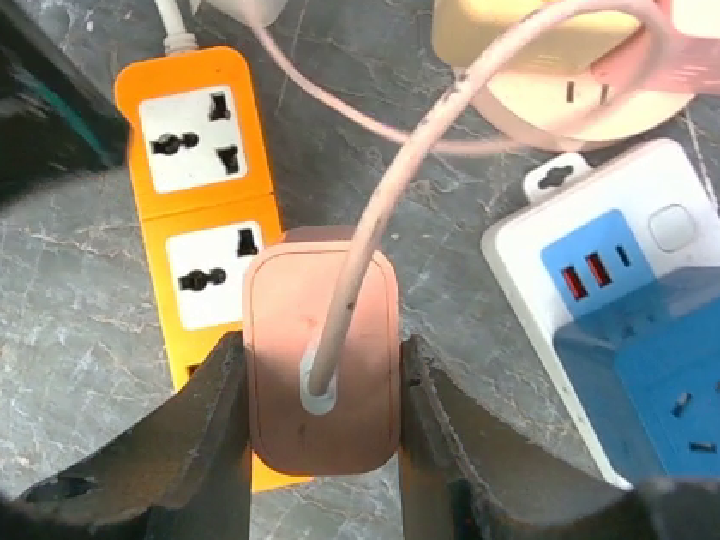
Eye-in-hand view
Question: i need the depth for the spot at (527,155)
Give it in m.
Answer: approx. 0.299 m

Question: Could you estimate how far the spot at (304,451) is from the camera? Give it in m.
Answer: approx. 0.135 m

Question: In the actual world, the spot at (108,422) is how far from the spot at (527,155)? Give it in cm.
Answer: approx. 19.8 cm

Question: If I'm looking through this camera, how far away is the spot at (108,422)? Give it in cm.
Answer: approx. 29.1 cm

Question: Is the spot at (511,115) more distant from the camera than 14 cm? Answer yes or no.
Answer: yes

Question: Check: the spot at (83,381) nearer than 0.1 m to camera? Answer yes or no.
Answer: no

